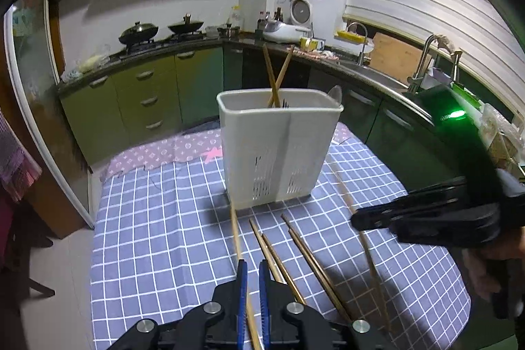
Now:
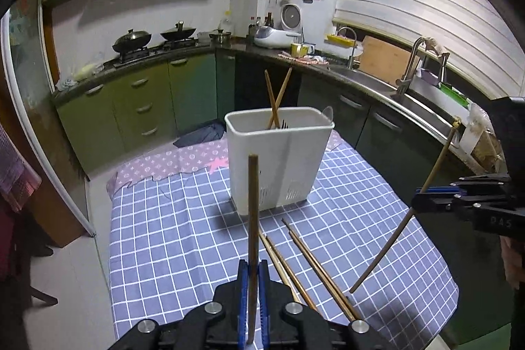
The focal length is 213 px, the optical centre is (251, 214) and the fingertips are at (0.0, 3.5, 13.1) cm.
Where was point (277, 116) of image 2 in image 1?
[277, 97]
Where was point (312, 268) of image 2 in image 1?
[313, 273]
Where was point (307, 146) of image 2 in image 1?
[310, 131]
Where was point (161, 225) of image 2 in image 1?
[148, 217]
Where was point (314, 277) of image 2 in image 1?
[315, 284]
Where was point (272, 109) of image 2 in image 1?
[272, 89]
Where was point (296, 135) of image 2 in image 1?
[298, 117]
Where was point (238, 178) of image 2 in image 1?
[232, 166]
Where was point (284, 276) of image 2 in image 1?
[280, 281]
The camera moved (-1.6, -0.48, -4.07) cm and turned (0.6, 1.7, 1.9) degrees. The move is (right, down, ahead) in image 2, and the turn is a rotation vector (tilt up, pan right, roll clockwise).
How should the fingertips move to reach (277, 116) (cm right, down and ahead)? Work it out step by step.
Match in image 1: (277, 97)
Lens distortion: too large to triangulate
Depth by eye ≈ 27.7 cm
Right of the camera ≈ 3.7 cm
Down from the camera ≈ -14.0 cm
Offset = (right, down, depth) - fingertips = (3.7, -14.0, 27.7) - (0.0, 3.5, 13.1) = (3.7, -17.5, 14.6) cm
Between the fingers? no
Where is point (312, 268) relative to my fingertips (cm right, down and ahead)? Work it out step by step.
Match in image 1: (313, 273)
Lens distortion: small
Without the rotation = (313, 273) rotated by (-0.6, -1.7, -1.9) degrees = (308, 273)
Shift in y = 273 - 268 = 5 px, too small to triangulate
Depth by eye ≈ 30.2 cm
Right of the camera ≈ 9.0 cm
Down from the camera ≈ 8.0 cm
Offset = (right, down, depth) - fingertips = (9.0, 8.0, 30.2) - (0.0, 3.5, 13.1) = (9.0, 4.5, 17.1) cm
Between the fingers? no
